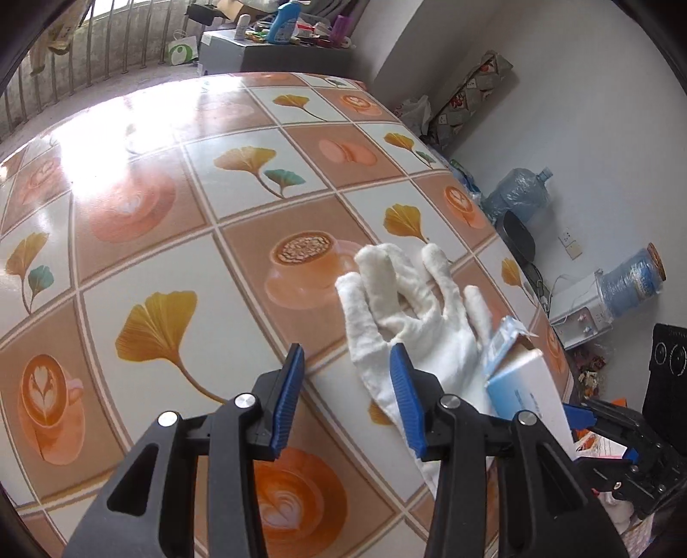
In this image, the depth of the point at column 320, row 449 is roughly 11.3 centimetres.
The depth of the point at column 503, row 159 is 117.5 centimetres.
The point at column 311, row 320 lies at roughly 14.3 centimetres from the camera.
